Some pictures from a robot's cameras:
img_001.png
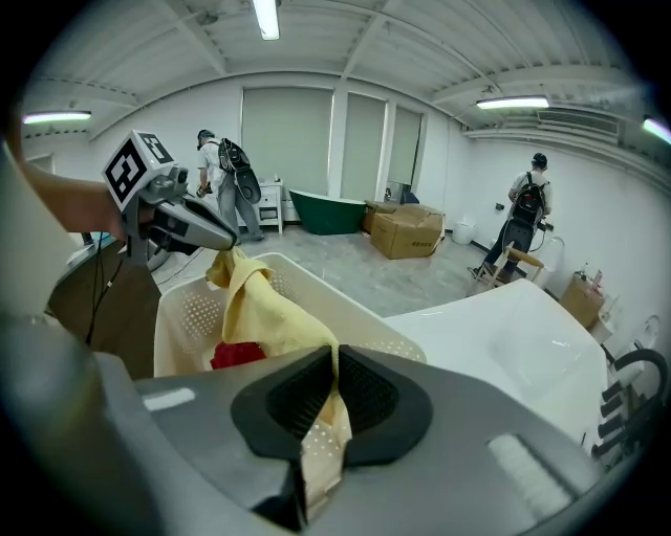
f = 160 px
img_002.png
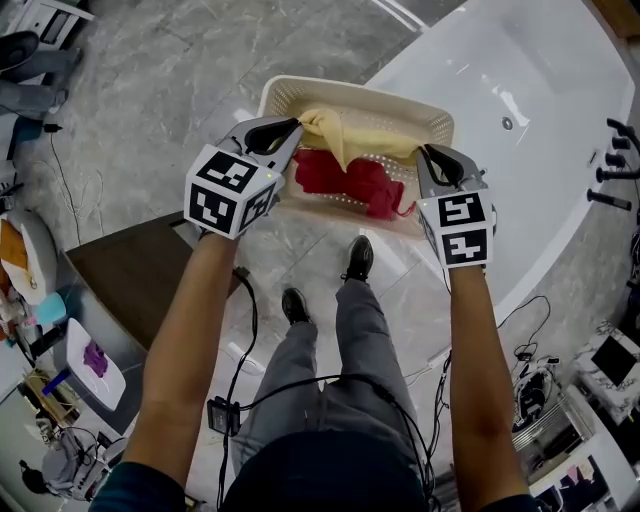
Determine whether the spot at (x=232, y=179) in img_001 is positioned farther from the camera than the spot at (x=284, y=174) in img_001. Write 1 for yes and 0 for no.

0

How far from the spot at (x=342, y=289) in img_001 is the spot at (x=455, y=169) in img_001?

4.18 meters

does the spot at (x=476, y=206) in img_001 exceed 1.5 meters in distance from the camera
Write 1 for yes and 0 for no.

1

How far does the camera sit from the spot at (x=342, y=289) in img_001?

1.44 meters

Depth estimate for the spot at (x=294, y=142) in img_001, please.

2.39 meters

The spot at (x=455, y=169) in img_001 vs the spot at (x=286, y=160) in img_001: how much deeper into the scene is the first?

0.41 meters

